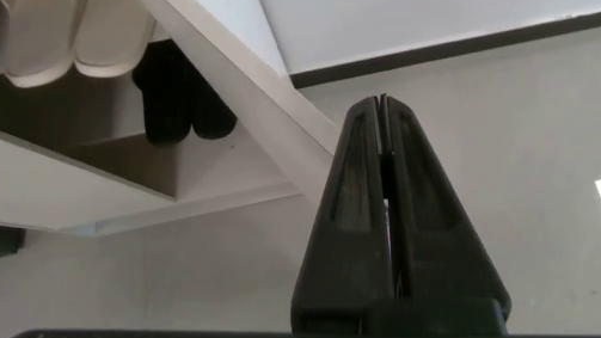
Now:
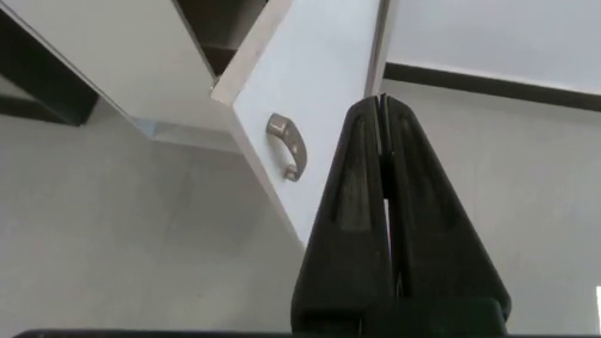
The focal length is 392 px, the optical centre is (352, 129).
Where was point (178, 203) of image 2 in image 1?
[146, 289]
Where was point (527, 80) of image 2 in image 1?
[440, 40]
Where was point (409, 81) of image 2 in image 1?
[324, 82]
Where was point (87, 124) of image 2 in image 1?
[25, 248]
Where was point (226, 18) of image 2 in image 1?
[102, 105]
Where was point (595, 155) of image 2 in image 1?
[530, 87]
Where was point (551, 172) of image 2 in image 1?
[494, 120]
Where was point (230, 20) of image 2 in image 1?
[107, 106]
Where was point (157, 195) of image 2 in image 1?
[122, 289]
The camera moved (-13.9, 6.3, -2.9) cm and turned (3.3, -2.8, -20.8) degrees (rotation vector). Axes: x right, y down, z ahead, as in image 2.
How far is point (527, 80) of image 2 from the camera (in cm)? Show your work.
Match in image 1: (440, 40)
Lens distortion: small
Without the rotation = (440, 40) rotated by (-3.3, 2.8, 20.8) degrees = (481, 102)
Disparity in x = 481 − 527 = -46 px
Pixels from centre = 481 − 352 = 129 px
Depth = (focal length × move right − pixels from centre × move ahead) / disparity = (392 × (-13.9) − 129 × (-2.9)) / (-46) = (-5448.8 − (-374.1)) / (-46) = -5074.7 / (-46) = 110.3 cm
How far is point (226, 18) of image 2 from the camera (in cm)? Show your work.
Match in image 1: (102, 105)
Lens distortion: small
Without the rotation = (102, 105) rotated by (-3.3, 2.8, 20.8) degrees = (149, 47)
Disparity in x = 149 − 226 = -77 px
Pixels from centre = 149 − 352 = -203 px
Depth = (focal length × move right − pixels from centre × move ahead) / disparity = (392 × (-13.9) − (-203) × (-2.9)) / (-77) = (-5448.8 − 588.7) / (-77) = -6037.5 / (-77) = 78.4 cm
